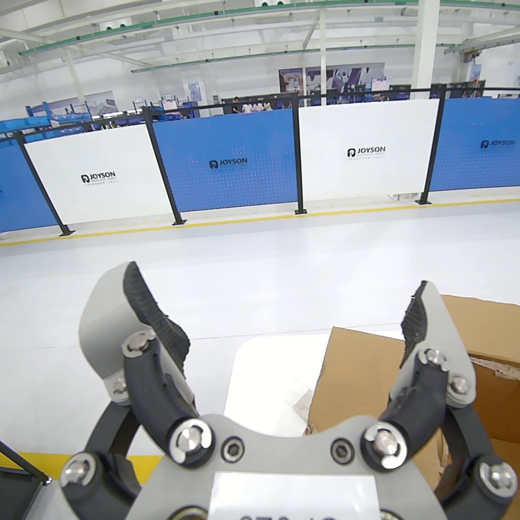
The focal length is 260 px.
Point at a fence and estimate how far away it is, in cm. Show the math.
Location: (378, 143)
Edge pixels: (290, 95), (298, 213)
Apparent size = √((298 − 290)² + (213 − 95)²) = 118 px
True size ≈ 112.3 cm
Depth = focal length × true size / apparent size = 260 × 112.3 / 118 = 247.4 cm
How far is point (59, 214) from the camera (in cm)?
277.5
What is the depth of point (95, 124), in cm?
243.9
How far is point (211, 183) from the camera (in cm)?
273.6
